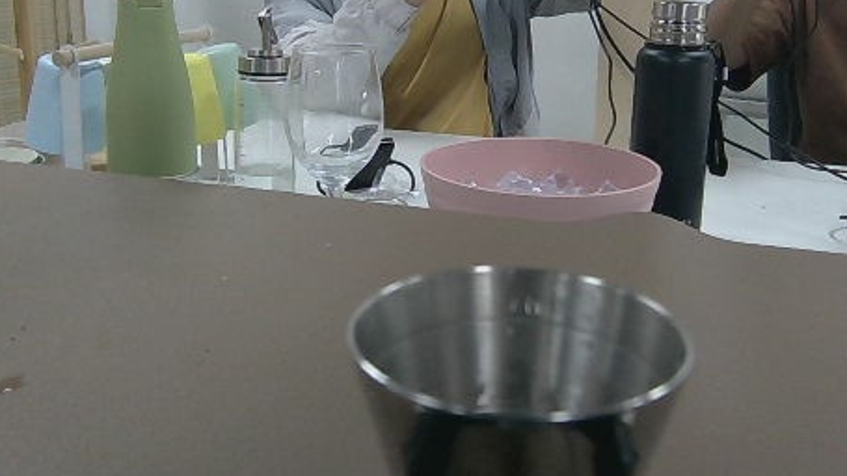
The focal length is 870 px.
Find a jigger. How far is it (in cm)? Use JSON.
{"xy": [522, 385], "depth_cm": 14.2}
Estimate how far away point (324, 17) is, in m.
1.35
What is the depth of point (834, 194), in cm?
100.0
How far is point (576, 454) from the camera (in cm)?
10.2
